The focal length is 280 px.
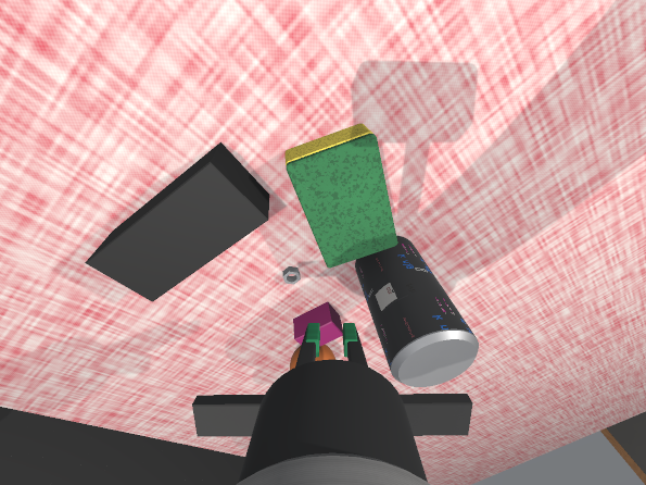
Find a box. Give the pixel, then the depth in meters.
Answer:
[184,225], 0.200 meters

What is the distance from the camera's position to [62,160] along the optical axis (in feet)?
0.677

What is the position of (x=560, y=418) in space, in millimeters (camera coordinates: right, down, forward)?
(559, 410, 665)

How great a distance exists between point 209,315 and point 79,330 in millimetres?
128

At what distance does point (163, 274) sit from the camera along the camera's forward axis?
222mm

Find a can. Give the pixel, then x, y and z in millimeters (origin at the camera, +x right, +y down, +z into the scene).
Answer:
(415, 318), at (65, 53, 200)

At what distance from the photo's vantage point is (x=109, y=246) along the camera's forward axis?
202mm

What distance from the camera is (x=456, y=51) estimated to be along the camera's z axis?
198 millimetres

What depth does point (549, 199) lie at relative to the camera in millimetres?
286

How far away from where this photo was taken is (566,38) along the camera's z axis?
202mm

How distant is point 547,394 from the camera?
573mm

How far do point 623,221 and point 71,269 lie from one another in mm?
574

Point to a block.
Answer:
[326, 321]

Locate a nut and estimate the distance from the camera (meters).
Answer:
[291, 278], 0.296 meters

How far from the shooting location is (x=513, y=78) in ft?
0.699

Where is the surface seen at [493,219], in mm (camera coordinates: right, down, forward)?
(177, -25, 291)

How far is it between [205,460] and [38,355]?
0.482 meters

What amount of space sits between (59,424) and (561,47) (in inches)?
32.74

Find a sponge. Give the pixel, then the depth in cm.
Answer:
(343, 194), 21.1 cm
